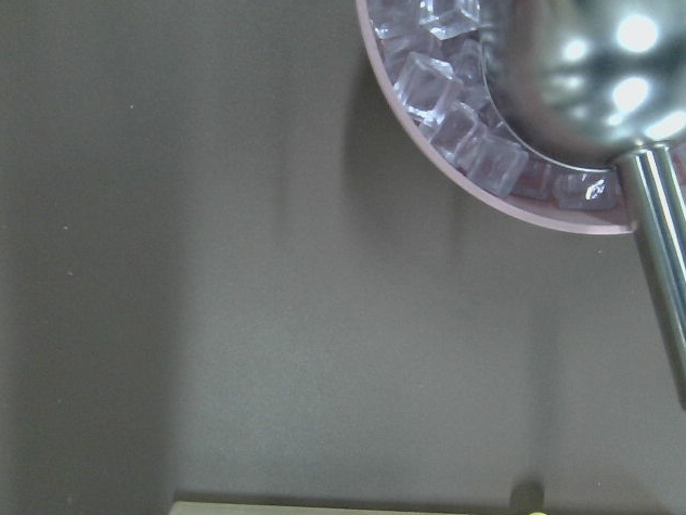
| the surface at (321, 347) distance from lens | 29.4 cm |
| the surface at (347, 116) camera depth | 27.8 cm |
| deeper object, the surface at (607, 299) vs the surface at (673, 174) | the surface at (607, 299) |
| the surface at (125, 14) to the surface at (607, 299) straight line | 31.8 cm |
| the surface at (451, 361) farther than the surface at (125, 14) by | 4.0 cm |
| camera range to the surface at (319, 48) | 27.2 cm |
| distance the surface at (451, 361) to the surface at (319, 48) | 19.5 cm |
